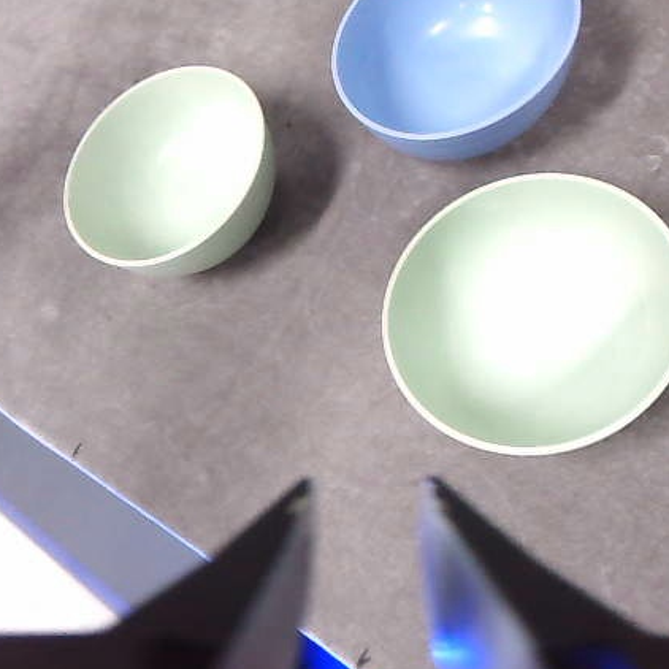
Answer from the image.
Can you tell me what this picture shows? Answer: Pale green and blue bowls sit on a mottled grey surface, with the two dark tips of a gripper in the foreground.
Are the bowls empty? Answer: Yes, nothing can be seen inside them.
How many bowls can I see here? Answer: Three bowls
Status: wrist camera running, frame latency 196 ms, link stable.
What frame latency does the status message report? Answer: The reported frame latency is 196 ms.
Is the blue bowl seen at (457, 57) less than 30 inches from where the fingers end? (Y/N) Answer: Y
